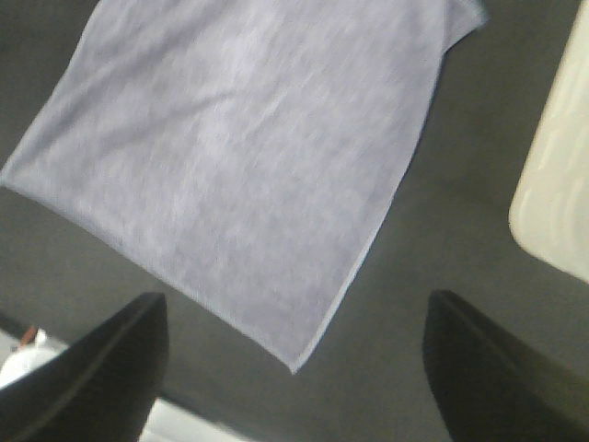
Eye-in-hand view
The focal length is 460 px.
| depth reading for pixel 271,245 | 40.7 centimeters |
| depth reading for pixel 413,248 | 39.1 centimeters |
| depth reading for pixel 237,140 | 41.1 centimeters |
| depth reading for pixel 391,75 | 39.3 centimeters |
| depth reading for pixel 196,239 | 41.7 centimeters |
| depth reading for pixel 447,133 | 38.8 centimeters |
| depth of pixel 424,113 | 38.8 centimeters |
